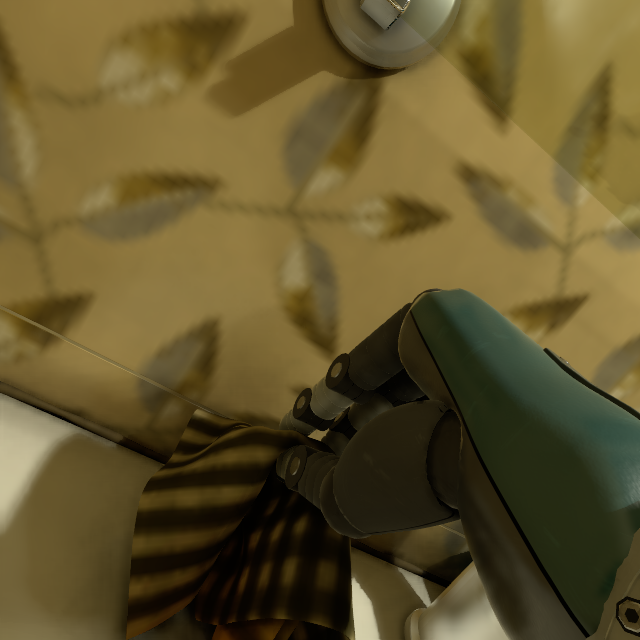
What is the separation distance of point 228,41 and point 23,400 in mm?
210

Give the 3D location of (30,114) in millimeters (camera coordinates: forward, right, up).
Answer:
(187, -128, 91)

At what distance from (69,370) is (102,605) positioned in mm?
117

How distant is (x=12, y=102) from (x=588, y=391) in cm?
24.0

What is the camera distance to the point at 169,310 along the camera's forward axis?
0.22 metres

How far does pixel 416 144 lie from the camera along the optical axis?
210 mm

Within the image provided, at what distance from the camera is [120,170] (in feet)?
0.65

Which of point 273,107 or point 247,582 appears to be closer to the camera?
point 247,582

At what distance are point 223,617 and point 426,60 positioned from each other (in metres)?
0.26

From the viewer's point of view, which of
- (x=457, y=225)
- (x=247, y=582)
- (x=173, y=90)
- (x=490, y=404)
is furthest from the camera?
(x=457, y=225)

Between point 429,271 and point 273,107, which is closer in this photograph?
point 273,107

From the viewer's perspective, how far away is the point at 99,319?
0.22 m

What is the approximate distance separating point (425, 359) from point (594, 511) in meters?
0.06

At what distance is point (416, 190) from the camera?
0.22m

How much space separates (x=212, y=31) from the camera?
18.4cm

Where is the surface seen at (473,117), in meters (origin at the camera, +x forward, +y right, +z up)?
(0.208, 0.076, 0.100)

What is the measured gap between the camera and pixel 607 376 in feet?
0.89

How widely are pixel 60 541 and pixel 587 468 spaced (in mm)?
201

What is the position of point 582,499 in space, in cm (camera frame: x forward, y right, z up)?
(6.5, 4.1, -2.8)

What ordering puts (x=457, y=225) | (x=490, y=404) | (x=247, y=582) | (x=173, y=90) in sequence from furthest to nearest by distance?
1. (x=457, y=225)
2. (x=173, y=90)
3. (x=247, y=582)
4. (x=490, y=404)

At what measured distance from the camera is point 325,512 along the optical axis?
126 millimetres

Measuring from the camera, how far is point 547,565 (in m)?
0.06

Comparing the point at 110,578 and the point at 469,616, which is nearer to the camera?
the point at 110,578
